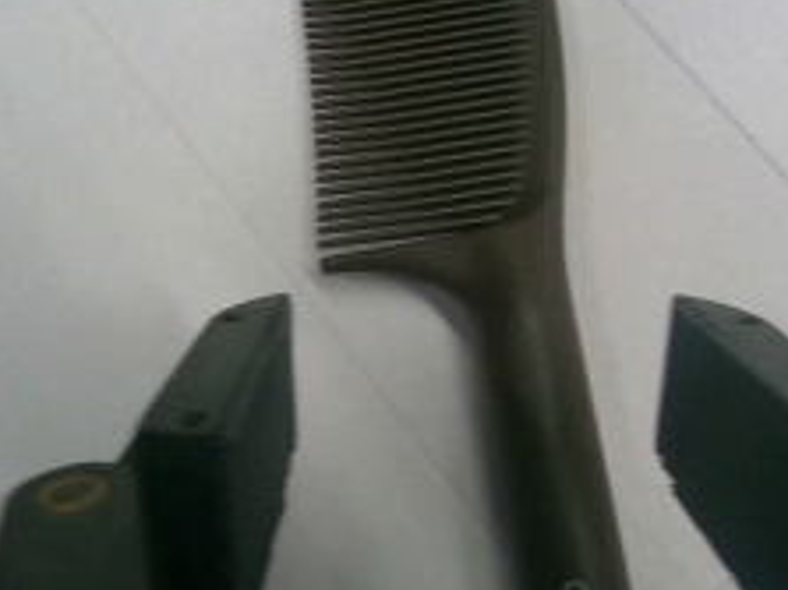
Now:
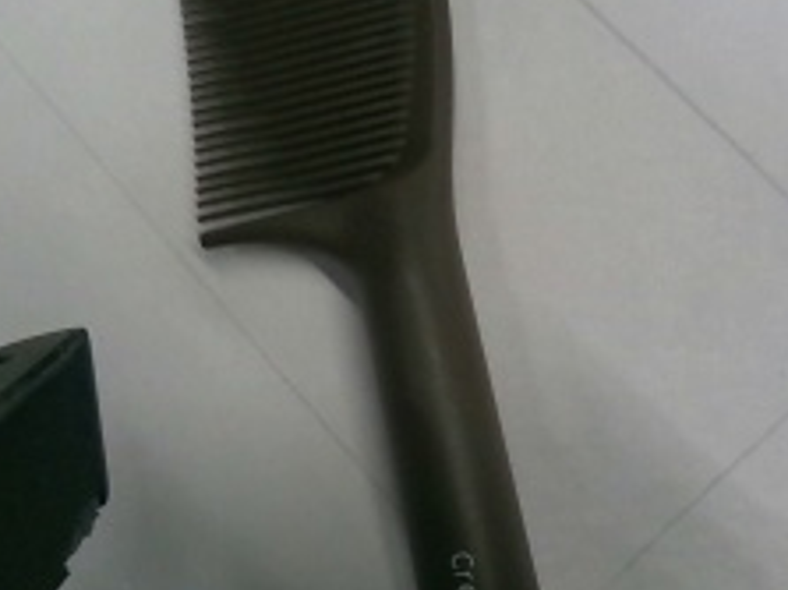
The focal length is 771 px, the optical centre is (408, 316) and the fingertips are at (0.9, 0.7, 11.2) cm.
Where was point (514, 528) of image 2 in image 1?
[614, 559]
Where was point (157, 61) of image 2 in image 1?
[276, 87]
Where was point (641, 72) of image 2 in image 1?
[734, 137]
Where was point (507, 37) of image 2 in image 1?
[613, 94]
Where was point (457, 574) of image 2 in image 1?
out of view
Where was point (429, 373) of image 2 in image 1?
[544, 410]
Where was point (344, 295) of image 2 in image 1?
[453, 328]
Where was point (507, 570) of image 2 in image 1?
out of view
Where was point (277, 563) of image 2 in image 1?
[375, 582]
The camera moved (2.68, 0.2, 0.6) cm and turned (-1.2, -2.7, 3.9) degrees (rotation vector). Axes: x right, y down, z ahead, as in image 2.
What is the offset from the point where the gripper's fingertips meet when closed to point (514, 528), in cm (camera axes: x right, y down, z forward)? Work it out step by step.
Same point in image 1: (614, 559)
Lens distortion: small
Without the rotation = (614, 559) rotated by (1.2, 2.7, -3.9) degrees = (668, 529)
Parallax in x = 668 − 514 = 154 px
Pixels from centre = 668 − 408 = 260 px
Depth = (focal length × move right − pixels from centre × move ahead) ÷ parallax = (771 × 2.68 − 260 × 0.6) ÷ 154 = (2066.28 − 156) ÷ 154 = 1910.28 ÷ 154 = 12.4 cm
Right of the camera = (x − centre x) × depth ÷ focal length = (514 − 408) × 12.4 ÷ 771 = 1.7 cm
Down from the camera = (y − centre y) × depth ÷ focal length = (528 − 316) × 12.4 ÷ 771 = 3.4 cm
From the fingertips = (right, down, depth) − fingertips = (1.7, 3.4, 12.4) − (0.9, 0.7, 11.2) = (0.8, 2.7, 1.2) cm
If I closed now, would that point be between the fingertips? no
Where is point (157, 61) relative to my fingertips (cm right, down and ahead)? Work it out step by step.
Same point in image 1: (276, 87)
Lens distortion: small
Without the rotation = (276, 87) rotated by (1.2, 2.7, -3.9) degrees = (297, 79)
Parallax in x = 297 − 157 = 140 px
Pixels from centre = 297 − 408 = -111 px
Depth = (focal length × move right − pixels from centre × move ahead) ÷ parallax = (771 × 2.68 − (-111) × 0.6) ÷ 140 = (2066.28 − (-66.6)) ÷ 140 = 2132.88 ÷ 140 = 15.2 cm
Right of the camera = (x − centre x) × depth ÷ focal length = (157 − 408) × 15.2 ÷ 771 = -4.9 cm
Down from the camera = (y − centre y) × depth ÷ focal length = (61 − 316) × 15.2 ÷ 771 = -5.0 cm
From the fingertips = (right, down, depth) − fingertips = (-4.9, -5.0, 15.2) − (0.9, 0.7, 11.2) = (-5.8, -5.7, 4.0) cm
If I closed now, would that point be between the fingertips? no
